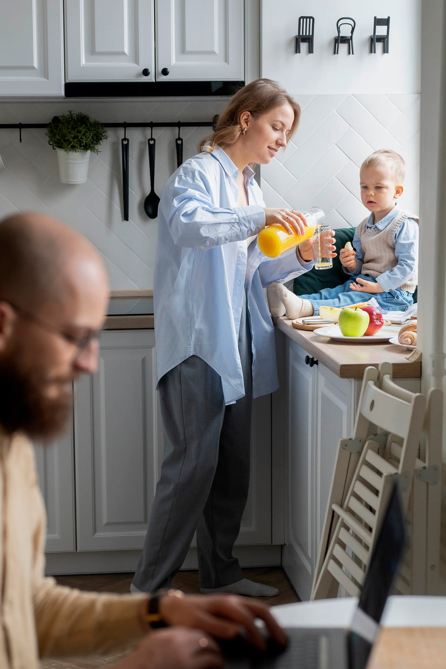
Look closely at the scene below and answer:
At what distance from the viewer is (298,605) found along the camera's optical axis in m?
1.10

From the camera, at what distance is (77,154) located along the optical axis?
126 inches

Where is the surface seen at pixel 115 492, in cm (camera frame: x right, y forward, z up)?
(-38, 288, -55)

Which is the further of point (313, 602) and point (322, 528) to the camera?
point (322, 528)

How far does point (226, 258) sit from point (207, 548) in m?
0.97

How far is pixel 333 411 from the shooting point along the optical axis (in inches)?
86.6

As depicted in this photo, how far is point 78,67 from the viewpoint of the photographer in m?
2.98

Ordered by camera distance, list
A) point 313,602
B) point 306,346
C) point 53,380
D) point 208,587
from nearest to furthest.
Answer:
point 53,380 → point 313,602 → point 306,346 → point 208,587

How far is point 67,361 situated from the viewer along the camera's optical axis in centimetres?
85

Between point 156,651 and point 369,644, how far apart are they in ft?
0.72

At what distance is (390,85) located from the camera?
305cm

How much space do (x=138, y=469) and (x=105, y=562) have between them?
1.24 ft

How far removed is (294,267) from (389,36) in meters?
1.02

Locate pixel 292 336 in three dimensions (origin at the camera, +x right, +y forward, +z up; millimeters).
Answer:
(211, 2498, -6)

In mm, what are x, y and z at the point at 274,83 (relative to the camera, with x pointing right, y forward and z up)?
(159, 2492, 769)

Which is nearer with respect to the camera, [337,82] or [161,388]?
[161,388]

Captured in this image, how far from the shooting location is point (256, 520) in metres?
2.93

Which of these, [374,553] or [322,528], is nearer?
[374,553]

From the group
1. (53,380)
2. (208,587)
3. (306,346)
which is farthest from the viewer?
(208,587)

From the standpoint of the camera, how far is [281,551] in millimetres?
3011

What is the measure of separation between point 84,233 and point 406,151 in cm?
134

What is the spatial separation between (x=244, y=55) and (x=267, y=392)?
4.11 ft

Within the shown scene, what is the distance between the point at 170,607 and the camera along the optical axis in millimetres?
968
